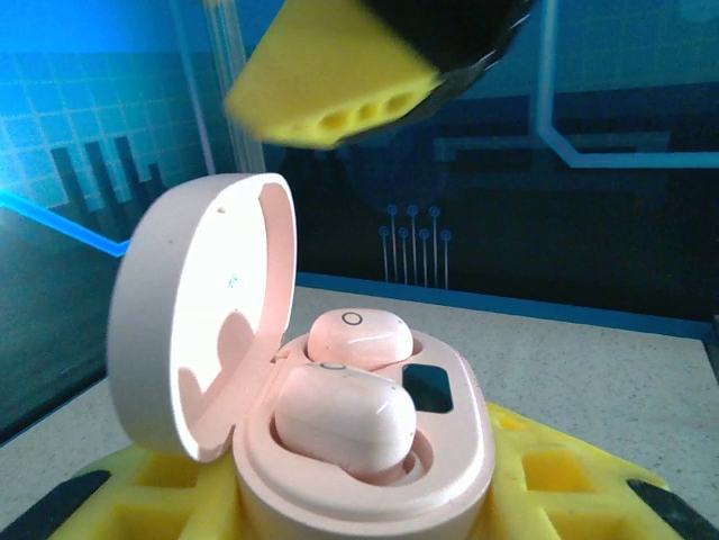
(1) need distance the lid at column 215, row 316 to the point at column 425, row 206
Solution: Roughly 0.647 metres in a straight line.
(2) From the camera, how far is the lid at column 215, row 316?
Solution: About 0.078 metres from the camera.
(3) Which sits in front relative to the camera, the point at column 108, row 219 or the point at column 598, row 423?
Solution: The point at column 598, row 423 is closest.
(4) Measured from the camera, is the point at column 275, row 41 farther than the point at column 589, row 262? Reply YES or NO.
Solution: NO
